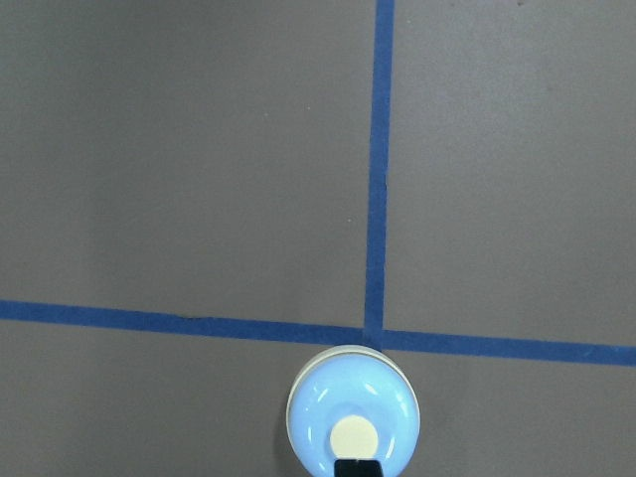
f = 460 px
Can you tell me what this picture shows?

A round light blue object with a cream circle on it sits on a dark grey surface marked with crossing blue lines, with a small black part showing at the bottom edge.

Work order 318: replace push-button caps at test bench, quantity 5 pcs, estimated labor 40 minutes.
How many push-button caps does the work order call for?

5 pcs

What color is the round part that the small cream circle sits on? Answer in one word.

Blue

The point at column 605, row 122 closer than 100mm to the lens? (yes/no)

no

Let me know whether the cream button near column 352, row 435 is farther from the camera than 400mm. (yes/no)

no

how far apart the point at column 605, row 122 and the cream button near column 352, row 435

204mm

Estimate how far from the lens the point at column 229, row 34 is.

250mm

